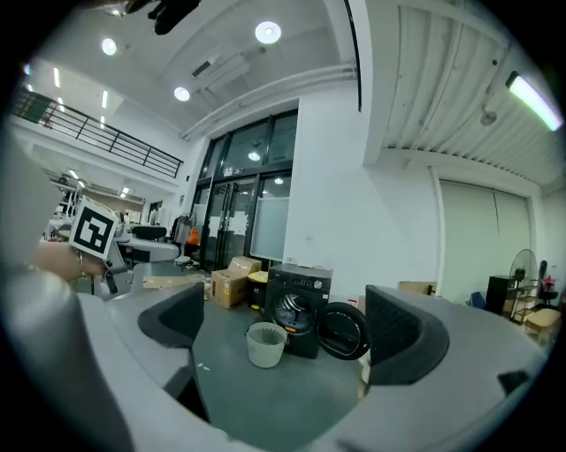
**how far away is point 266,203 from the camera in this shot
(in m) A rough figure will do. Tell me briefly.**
Around 2.7 m.

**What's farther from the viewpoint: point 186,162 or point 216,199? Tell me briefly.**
Point 186,162.

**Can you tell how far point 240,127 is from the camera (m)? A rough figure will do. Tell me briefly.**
Around 3.5 m.

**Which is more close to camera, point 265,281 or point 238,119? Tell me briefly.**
Point 265,281.

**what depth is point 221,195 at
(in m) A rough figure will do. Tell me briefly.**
The depth is 3.3 m.

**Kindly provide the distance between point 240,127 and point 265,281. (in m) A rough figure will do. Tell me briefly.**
Roughly 4.3 m in a straight line.

